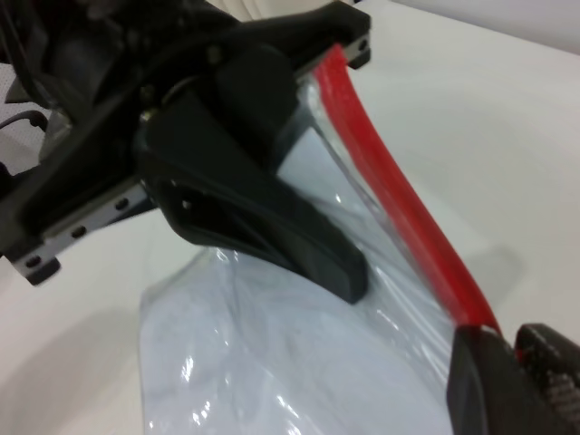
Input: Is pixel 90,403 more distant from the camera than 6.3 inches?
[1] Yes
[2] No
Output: 1
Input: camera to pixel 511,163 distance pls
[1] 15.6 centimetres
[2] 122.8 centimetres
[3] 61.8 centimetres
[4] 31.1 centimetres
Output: 4
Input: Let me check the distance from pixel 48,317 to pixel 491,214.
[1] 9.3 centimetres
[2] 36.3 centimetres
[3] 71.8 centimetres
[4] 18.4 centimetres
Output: 2
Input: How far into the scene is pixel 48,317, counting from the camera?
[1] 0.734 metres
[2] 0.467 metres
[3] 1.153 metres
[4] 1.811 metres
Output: 2
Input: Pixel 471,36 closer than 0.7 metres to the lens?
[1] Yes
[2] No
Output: 1
